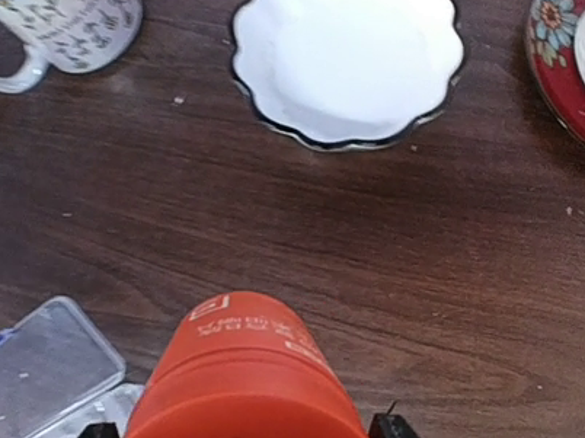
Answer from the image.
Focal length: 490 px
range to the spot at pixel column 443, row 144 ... 29 cm.
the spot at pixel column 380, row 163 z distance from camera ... 30 cm.
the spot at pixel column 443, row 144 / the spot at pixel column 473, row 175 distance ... 3 cm.
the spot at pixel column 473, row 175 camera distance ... 29 cm.
